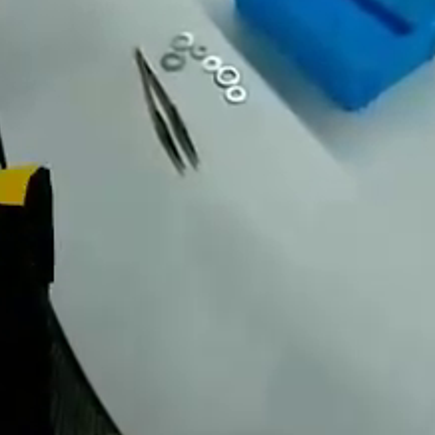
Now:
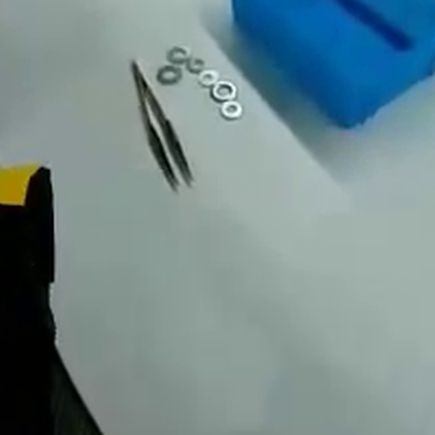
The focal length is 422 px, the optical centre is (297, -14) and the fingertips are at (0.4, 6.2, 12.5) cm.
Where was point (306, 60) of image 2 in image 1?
[309, 46]
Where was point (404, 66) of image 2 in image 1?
[404, 51]
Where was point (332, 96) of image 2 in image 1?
[335, 80]
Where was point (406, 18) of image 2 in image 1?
[405, 4]
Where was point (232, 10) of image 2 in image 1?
out of view
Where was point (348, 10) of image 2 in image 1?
out of view
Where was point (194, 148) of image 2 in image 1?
[200, 132]
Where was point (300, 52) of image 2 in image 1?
[302, 38]
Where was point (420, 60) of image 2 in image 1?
[420, 45]
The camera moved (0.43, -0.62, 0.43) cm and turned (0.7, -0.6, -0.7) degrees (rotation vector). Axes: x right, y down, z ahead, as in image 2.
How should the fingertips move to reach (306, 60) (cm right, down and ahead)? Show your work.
Same point in image 1: (309, 46)
Lens distortion: small
With the camera's turn undone = (309, 46) rotated by (-0.7, 0.6, 0.7) degrees = (313, 51)
Parallax in y = 51 - 60 = -9 px, too small to triangulate
Depth by eye ~ 28.8 cm
Right of the camera = (x - centre x) * depth / focal length = (306 - 297) * 28.8 / 422 = 0.6 cm
Down from the camera = (y - centre y) * depth / focal length = (60 - (-14)) * 28.8 / 422 = 5.1 cm
Offset = (right, down, depth) - fingertips = (0.6, 5.1, 28.8) - (0.4, 6.2, 12.5) = (0.2, -1.1, 16.3) cm
If I closed now, would that point be between the fingertips? no
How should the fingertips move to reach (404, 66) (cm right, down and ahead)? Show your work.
Same point in image 1: (404, 51)
Lens distortion: small
With the camera's turn undone = (404, 51) rotated by (-0.7, 0.6, 0.7) degrees = (408, 58)
Parallax in y = 58 - 66 = -8 px, too small to triangulate
Depth by eye ~ 27.1 cm
Right of the camera ~ 7.1 cm
Down from the camera ~ 5.3 cm
Offset = (right, down, depth) - fingertips = (7.1, 5.3, 27.1) - (0.4, 6.2, 12.5) = (6.7, -0.9, 14.6) cm
If I closed now, would that point be between the fingertips? no
